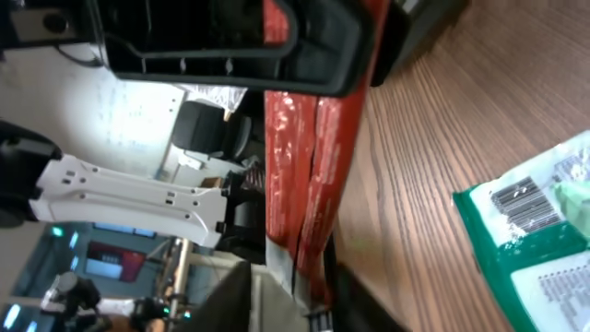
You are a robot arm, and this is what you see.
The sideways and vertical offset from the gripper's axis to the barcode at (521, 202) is 16.8 centimeters right and 4.4 centimeters down.
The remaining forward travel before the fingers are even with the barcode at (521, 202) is 11.6 centimeters.
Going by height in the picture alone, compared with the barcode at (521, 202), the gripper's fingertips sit lower.
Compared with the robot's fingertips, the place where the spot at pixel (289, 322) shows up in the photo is lower.
